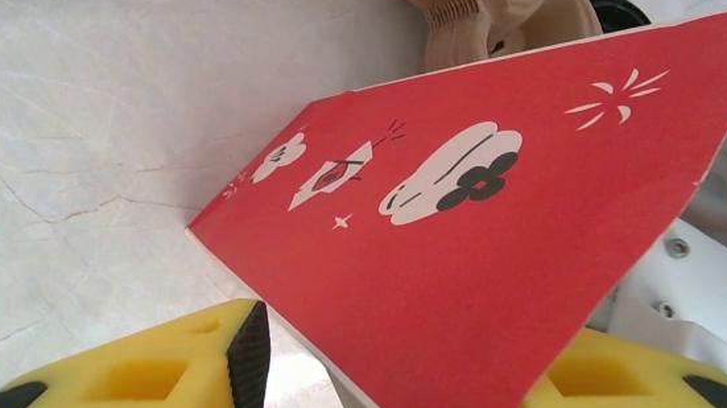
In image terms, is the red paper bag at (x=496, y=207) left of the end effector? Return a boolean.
False
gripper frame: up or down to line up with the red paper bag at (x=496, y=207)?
up
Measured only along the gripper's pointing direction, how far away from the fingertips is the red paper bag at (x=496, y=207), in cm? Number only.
0.6
